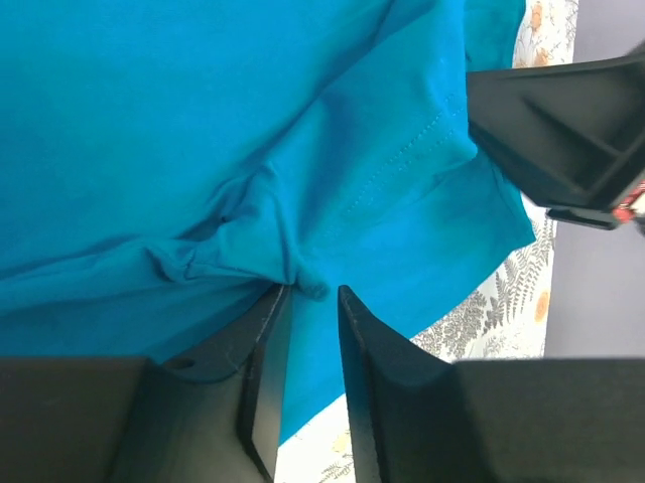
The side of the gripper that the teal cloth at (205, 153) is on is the left.
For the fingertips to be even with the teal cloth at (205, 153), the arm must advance 2.0 centimeters.
